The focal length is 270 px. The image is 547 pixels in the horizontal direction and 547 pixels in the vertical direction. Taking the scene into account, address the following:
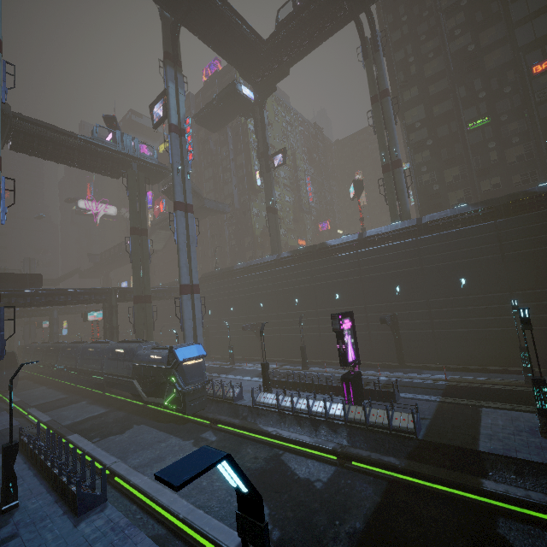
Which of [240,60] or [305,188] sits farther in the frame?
[305,188]

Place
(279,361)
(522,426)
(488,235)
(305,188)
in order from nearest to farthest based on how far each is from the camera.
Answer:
(522,426) → (488,235) → (279,361) → (305,188)

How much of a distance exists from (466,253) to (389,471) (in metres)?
19.7

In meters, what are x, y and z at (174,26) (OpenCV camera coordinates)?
(-11.43, -28.55, 31.67)

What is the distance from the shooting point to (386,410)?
13.9m

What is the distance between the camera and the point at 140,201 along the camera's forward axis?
3719 cm

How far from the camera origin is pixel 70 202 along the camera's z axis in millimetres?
79250

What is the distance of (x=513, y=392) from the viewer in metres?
17.0

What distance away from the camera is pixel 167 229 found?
60312 millimetres

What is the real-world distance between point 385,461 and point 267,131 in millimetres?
46098

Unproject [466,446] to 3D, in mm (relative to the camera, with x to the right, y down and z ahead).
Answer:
(8379, 7525, 11891)

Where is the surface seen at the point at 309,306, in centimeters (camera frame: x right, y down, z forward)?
(450, 408, 3391)

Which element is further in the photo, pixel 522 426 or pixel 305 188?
pixel 305 188

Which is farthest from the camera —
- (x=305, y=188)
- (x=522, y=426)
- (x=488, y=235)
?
(x=305, y=188)

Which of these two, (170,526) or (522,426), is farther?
(522,426)

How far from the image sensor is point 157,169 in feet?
138

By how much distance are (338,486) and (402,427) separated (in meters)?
4.36

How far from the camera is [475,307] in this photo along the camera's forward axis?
2345 cm

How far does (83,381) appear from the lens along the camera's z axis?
3259 cm

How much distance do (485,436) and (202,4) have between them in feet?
149

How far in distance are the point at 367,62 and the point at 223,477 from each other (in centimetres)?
4434

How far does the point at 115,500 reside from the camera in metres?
12.3

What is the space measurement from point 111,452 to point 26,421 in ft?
48.1
